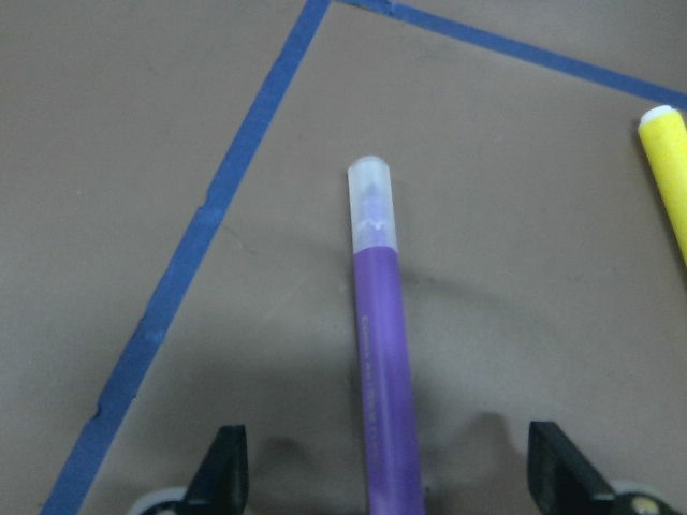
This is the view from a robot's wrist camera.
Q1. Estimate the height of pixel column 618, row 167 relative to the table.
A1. Its height is 0.0 centimeters.

